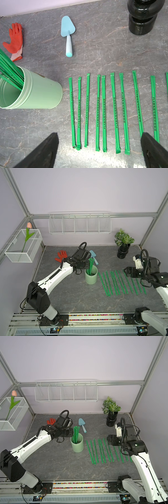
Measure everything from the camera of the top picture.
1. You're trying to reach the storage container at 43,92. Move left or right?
left
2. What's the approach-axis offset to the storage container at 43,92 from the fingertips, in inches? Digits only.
7.8
